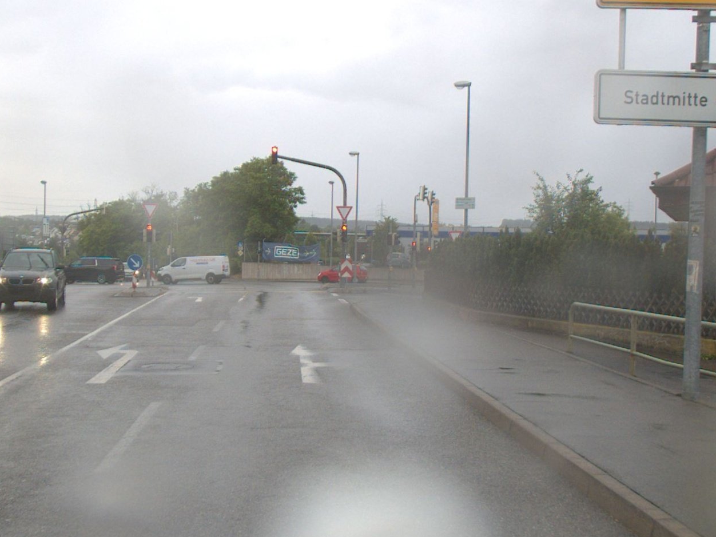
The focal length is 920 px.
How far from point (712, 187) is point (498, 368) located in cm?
663

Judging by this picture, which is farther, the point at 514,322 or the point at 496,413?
the point at 514,322

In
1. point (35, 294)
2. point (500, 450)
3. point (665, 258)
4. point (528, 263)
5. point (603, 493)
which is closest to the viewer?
point (603, 493)

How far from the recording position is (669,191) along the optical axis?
1629 centimetres

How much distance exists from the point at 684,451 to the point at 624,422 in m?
1.31

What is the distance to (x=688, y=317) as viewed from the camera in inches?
581

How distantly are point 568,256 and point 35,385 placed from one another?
10294 millimetres

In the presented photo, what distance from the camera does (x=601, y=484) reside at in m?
6.01

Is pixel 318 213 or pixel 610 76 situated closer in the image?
pixel 610 76

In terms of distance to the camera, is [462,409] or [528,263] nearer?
[462,409]

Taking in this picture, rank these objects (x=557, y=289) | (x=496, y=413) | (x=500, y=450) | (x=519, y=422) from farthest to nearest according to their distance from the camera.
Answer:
(x=557, y=289) → (x=496, y=413) → (x=519, y=422) → (x=500, y=450)

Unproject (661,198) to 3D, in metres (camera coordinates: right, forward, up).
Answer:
(5.23, 16.23, 1.15)

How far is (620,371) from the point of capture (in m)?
11.4

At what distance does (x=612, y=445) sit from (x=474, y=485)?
53.1 inches

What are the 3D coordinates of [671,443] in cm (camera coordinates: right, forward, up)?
(235, 710, -125)

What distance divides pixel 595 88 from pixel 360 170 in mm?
32660

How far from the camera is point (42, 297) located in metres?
25.1

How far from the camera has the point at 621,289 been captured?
16.3 metres

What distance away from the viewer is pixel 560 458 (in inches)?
266

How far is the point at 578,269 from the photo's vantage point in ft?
56.7

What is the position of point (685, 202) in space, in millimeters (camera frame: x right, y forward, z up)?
(5488, 15805, 1059)

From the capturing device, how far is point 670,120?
30.0 ft

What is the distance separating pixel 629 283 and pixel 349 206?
1173 inches
